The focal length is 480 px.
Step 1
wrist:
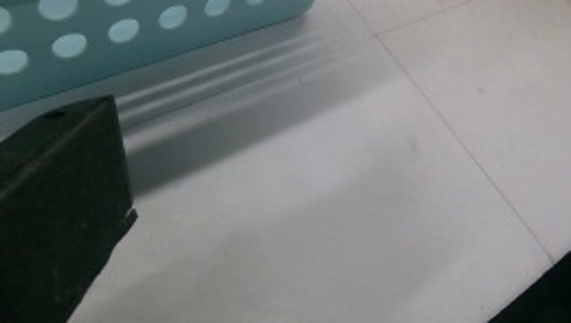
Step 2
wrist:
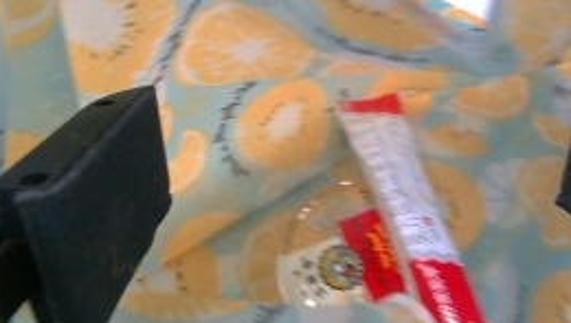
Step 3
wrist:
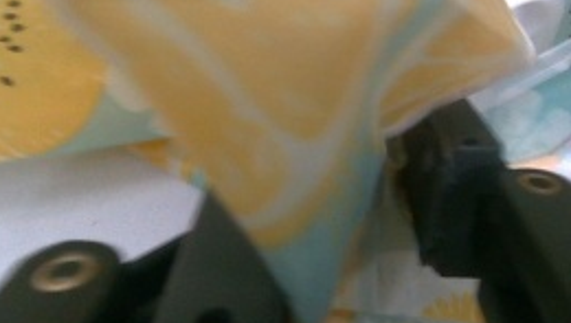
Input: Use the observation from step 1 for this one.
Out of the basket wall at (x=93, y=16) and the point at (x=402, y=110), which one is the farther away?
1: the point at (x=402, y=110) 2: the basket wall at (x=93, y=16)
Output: 1: the point at (x=402, y=110)
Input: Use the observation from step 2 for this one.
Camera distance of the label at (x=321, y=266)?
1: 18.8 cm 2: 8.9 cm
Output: 1: 18.8 cm
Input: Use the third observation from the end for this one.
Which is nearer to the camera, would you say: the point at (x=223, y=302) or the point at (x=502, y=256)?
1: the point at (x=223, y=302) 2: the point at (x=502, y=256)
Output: 1: the point at (x=223, y=302)
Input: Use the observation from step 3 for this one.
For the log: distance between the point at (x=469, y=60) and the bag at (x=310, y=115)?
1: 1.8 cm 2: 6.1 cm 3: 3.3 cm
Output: 3: 3.3 cm
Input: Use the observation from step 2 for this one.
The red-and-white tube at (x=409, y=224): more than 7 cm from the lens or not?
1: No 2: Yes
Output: 2: Yes
